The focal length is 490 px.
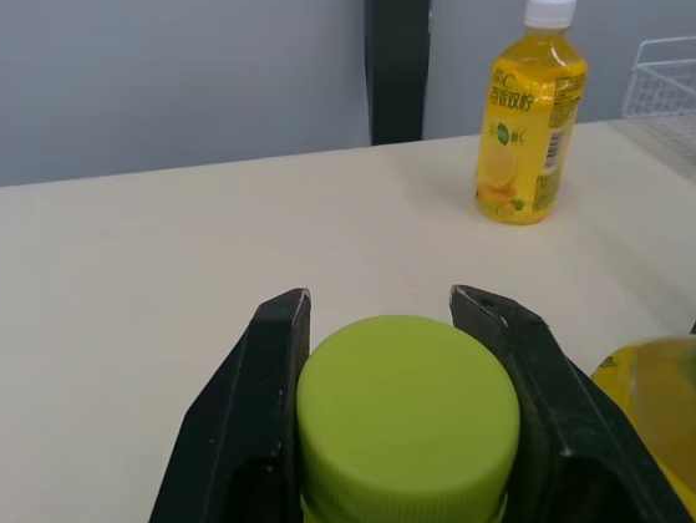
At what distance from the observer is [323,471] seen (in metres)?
0.062

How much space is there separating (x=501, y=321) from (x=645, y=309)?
0.274 m

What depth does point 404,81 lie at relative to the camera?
609mm

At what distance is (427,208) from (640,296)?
0.165m

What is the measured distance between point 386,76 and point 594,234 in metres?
0.344

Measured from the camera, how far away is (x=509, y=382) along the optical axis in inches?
2.74

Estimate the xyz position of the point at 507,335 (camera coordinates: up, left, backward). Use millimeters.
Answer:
(-11, -24, -76)

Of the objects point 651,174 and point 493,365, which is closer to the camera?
point 493,365

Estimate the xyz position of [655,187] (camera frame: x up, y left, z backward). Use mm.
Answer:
(63, -262, -417)

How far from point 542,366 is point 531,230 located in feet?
1.070

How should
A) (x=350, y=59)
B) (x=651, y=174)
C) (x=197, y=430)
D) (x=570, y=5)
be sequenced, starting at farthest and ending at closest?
(x=350, y=59) > (x=651, y=174) > (x=570, y=5) > (x=197, y=430)

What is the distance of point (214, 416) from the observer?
61 mm

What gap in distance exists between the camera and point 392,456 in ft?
0.200

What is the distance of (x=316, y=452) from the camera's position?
0.062 m

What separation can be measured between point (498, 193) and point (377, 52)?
0.990 ft

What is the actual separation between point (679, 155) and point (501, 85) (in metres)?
0.245

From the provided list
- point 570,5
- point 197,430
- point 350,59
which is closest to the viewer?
point 197,430

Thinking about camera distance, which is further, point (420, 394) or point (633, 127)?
point (633, 127)

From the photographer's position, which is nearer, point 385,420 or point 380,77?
point 385,420

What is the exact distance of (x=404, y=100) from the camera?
24.54 inches

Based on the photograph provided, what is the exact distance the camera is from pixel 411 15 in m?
0.564

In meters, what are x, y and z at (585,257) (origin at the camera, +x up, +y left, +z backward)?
(0.003, -0.167, -0.345)

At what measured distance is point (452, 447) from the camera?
62 mm
